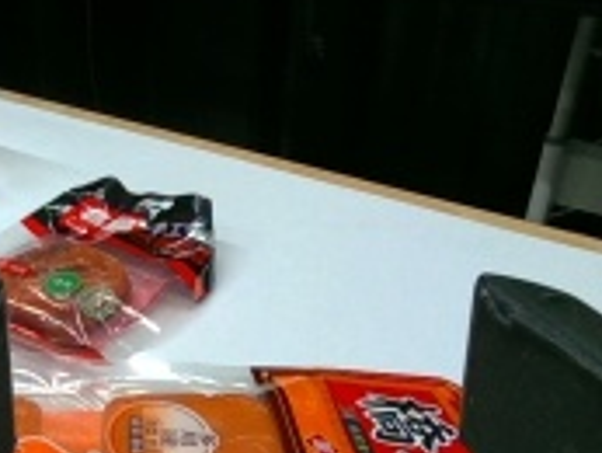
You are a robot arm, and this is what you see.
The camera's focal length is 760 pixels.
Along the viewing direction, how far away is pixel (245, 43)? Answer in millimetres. It's about 1762 mm away.
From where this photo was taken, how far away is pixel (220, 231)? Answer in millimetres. Estimated at 453 mm.
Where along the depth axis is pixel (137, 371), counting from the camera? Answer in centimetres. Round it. 30 cm, roughly.
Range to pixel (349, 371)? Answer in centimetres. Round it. I'd estimate 31 cm.
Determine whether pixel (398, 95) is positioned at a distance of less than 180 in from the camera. Yes
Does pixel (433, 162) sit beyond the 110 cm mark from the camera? Yes
